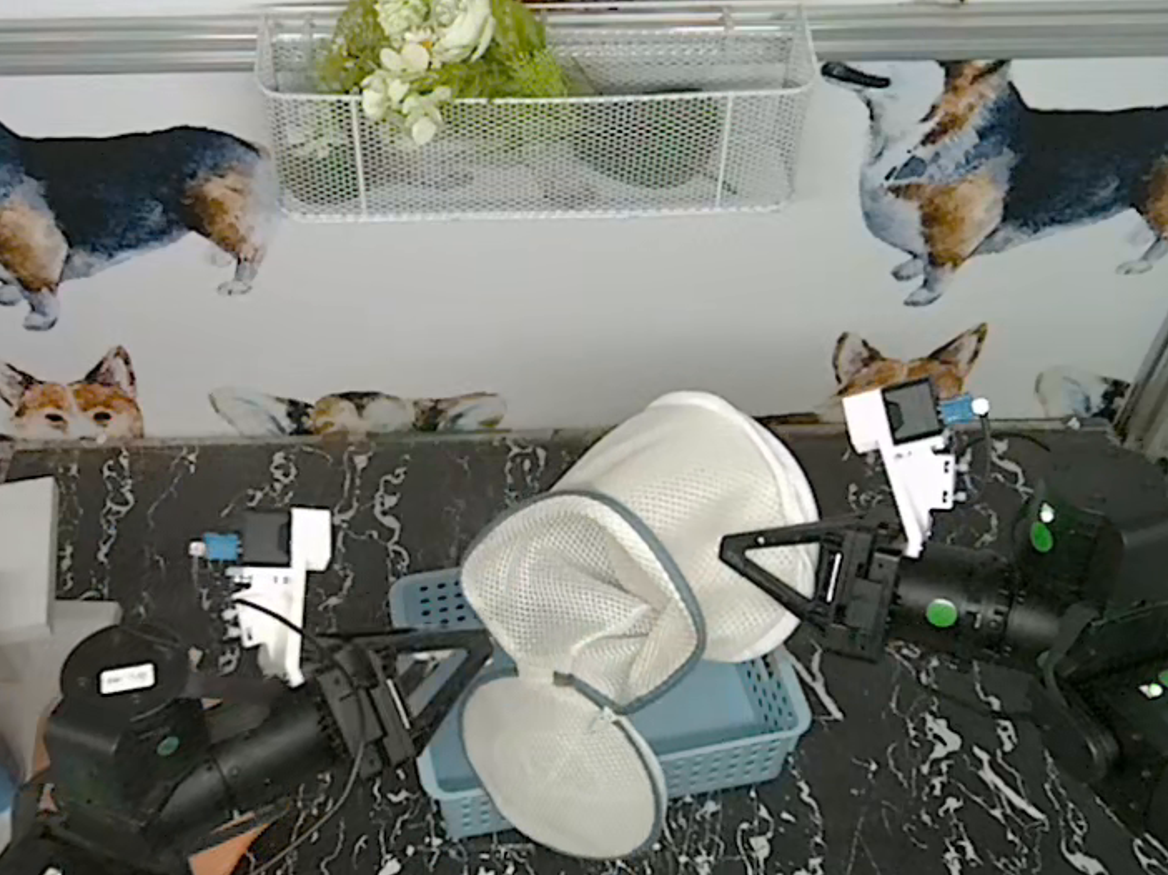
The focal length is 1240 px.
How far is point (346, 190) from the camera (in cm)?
90.9
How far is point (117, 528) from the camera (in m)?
1.179
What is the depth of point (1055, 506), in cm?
58.5
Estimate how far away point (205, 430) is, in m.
1.271
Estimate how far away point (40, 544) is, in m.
0.948
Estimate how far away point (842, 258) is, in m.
1.129
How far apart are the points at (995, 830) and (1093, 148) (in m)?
0.581
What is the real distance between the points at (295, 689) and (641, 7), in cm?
61.5
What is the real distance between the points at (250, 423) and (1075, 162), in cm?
80.3
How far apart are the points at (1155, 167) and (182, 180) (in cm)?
83.0
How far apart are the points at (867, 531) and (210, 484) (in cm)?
73.4
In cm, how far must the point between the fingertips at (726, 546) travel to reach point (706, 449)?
5.9
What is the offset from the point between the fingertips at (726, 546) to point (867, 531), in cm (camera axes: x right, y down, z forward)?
6.5, -0.8, -5.5
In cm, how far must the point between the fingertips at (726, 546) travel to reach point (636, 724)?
13.5
